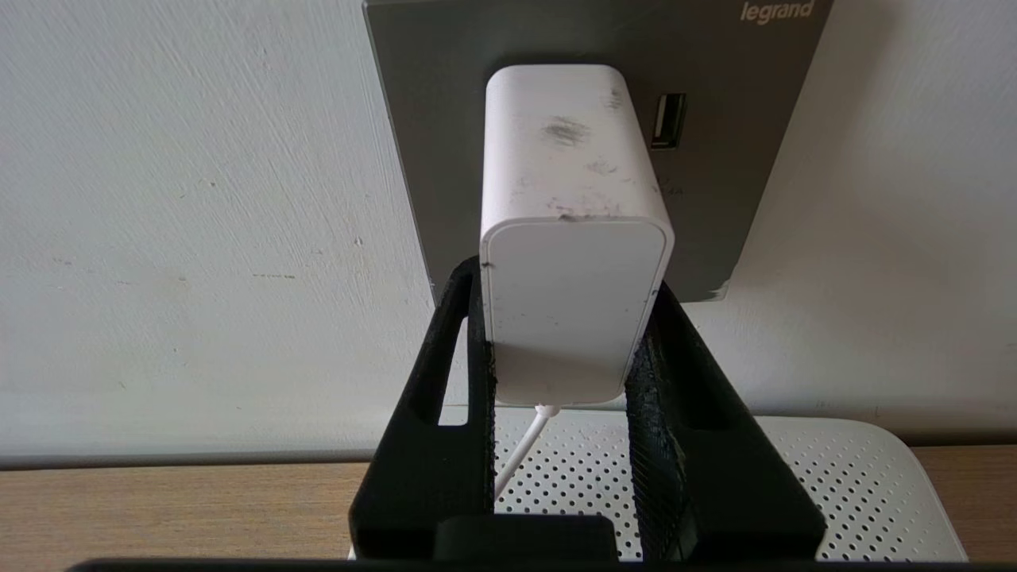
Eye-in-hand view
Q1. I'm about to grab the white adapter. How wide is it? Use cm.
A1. about 3.1 cm

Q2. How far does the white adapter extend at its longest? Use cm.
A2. about 7.4 cm

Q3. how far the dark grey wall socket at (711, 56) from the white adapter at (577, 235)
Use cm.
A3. about 5.9 cm

